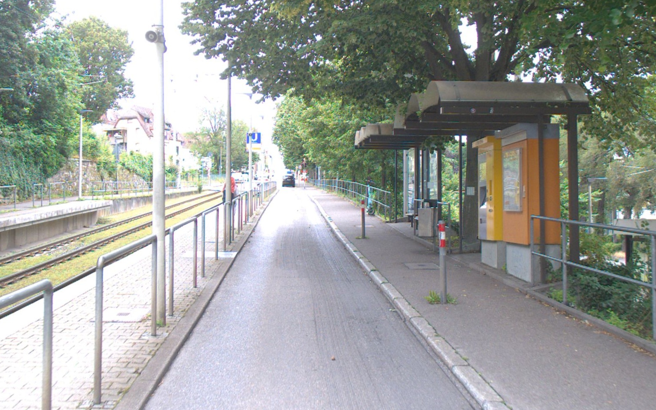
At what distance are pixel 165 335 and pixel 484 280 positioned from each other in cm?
524

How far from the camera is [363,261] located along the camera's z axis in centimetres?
1309

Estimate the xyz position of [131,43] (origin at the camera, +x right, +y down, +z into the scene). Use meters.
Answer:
(-17.60, -13.74, 62.71)

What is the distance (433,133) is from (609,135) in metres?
6.21

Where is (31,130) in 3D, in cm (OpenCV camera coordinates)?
(-1491, -356, 3519)

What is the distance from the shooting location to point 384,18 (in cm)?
1387

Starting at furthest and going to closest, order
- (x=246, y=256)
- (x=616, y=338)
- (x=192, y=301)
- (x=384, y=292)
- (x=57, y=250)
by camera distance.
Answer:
(x=57, y=250)
(x=246, y=256)
(x=384, y=292)
(x=192, y=301)
(x=616, y=338)

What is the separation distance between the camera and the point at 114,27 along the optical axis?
64.5 m

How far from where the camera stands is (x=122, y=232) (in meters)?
30.2

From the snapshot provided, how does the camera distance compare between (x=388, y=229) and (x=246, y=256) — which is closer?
(x=246, y=256)

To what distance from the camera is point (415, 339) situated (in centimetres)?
709

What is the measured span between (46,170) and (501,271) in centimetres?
3055

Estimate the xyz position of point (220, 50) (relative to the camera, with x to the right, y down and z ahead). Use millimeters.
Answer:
(-2176, -2990, 14247)

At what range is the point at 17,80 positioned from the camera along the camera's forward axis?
27757 mm

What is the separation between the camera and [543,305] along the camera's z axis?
27.1ft

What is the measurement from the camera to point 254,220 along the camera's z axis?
75.0ft

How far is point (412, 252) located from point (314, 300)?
542cm

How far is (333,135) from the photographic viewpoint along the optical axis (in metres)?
33.0

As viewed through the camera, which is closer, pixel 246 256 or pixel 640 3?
pixel 640 3

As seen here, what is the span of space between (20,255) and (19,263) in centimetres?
84

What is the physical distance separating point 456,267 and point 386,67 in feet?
22.2

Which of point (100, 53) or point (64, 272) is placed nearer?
point (64, 272)

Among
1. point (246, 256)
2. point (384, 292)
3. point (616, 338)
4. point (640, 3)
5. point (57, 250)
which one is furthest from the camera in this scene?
point (57, 250)
